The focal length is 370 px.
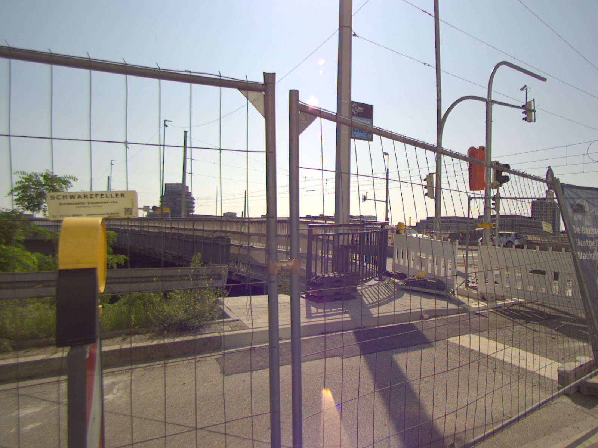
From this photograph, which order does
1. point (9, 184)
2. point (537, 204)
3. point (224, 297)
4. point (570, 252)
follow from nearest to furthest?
point (537, 204)
point (570, 252)
point (9, 184)
point (224, 297)

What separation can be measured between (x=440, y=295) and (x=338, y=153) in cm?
408

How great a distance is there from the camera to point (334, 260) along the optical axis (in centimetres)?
903

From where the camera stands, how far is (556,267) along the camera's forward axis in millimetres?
6057

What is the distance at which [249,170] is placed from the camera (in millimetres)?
1470

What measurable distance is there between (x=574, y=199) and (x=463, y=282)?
387 centimetres

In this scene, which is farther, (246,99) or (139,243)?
(139,243)

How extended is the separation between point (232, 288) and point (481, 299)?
35.6 m

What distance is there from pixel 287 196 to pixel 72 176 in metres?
6.73

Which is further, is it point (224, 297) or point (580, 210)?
point (224, 297)

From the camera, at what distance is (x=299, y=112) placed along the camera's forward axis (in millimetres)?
1457

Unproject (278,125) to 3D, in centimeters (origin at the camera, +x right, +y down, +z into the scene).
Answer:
(-7, -34, 134)

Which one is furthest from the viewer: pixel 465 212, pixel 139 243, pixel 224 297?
pixel 224 297

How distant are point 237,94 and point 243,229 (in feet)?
44.5

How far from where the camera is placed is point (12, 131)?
43.5 inches

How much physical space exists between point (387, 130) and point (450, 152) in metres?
0.66

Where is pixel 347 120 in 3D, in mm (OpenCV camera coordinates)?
(214, -433, 1600)

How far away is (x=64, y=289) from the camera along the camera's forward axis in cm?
491

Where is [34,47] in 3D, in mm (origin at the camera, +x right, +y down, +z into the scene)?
(-821, -530, 1216)

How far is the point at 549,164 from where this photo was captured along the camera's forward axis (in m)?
9.87

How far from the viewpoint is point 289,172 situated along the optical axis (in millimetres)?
1529

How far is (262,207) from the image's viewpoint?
138cm

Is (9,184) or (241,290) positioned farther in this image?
(241,290)
